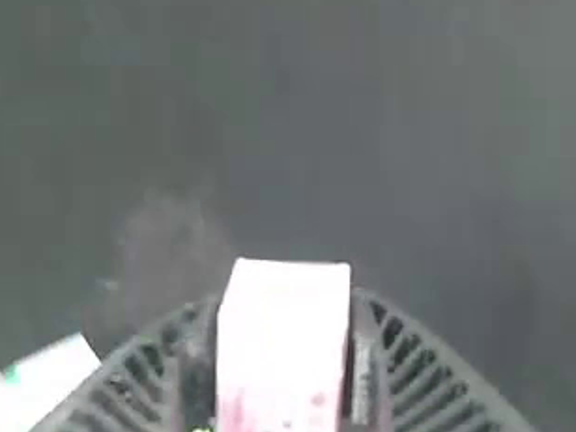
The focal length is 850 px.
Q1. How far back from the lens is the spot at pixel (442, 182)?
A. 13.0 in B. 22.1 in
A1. A. 13.0 in

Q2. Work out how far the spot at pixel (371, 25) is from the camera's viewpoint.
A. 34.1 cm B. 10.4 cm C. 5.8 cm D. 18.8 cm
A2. A. 34.1 cm

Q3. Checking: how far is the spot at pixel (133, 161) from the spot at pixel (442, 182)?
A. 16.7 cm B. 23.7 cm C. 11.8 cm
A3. C. 11.8 cm

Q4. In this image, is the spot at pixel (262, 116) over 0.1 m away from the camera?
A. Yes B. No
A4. A. Yes

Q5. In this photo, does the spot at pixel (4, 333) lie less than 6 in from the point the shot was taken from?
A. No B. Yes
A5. A. No

